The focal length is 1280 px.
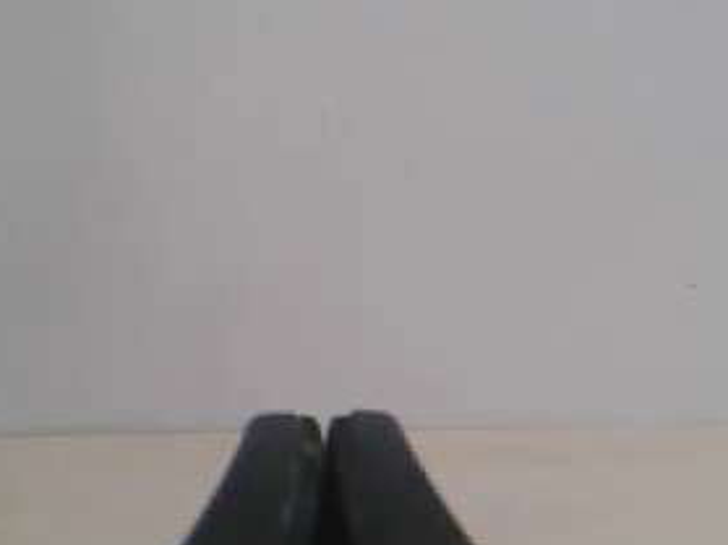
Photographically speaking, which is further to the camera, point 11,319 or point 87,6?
point 11,319

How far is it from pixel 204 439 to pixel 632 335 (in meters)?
0.238

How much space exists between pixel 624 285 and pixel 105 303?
0.278m

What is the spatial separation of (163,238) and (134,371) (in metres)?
0.082

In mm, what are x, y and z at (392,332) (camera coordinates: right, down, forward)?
(15, 32, 696)

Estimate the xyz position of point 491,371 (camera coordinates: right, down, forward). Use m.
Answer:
(0.068, 0.053, 0.701)

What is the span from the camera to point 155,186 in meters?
0.674

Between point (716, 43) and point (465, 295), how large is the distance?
0.593ft

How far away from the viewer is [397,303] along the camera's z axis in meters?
0.689

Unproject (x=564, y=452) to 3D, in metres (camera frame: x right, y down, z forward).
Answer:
(0.104, 0.093, 0.687)

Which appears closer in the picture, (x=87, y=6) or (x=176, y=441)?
(x=87, y=6)

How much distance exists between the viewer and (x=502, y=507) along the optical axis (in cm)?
63.8

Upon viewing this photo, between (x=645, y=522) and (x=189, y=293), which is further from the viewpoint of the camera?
(x=189, y=293)

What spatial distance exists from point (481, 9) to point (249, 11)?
116 mm

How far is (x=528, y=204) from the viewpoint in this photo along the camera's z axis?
2.174 ft

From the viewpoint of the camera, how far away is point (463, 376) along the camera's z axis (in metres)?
0.703

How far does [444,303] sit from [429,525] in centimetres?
59.2

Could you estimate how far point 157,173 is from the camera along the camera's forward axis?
0.671 meters

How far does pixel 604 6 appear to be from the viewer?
621 mm

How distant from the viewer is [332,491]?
0.102m

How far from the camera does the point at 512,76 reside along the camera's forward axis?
2.091ft
